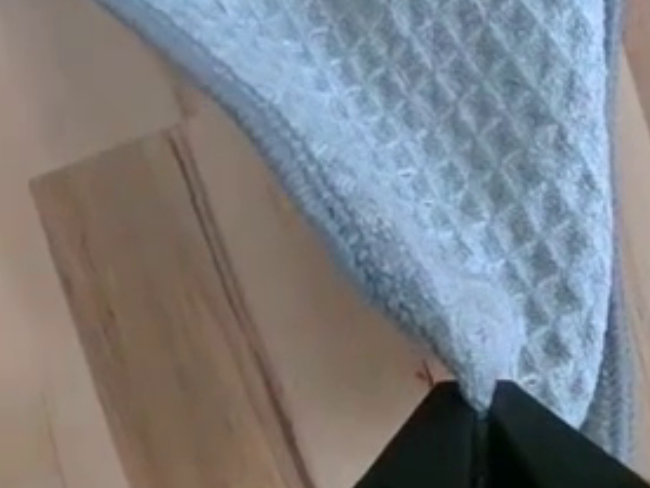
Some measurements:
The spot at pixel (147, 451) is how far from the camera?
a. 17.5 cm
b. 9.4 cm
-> a.
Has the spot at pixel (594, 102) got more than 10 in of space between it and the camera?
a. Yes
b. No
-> b.
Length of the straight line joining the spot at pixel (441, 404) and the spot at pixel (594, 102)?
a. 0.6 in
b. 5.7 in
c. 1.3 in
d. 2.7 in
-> d.
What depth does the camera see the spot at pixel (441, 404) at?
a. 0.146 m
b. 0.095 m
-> b.
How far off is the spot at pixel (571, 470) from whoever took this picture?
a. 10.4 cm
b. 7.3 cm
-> b.
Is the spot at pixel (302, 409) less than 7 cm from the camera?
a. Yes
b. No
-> b.
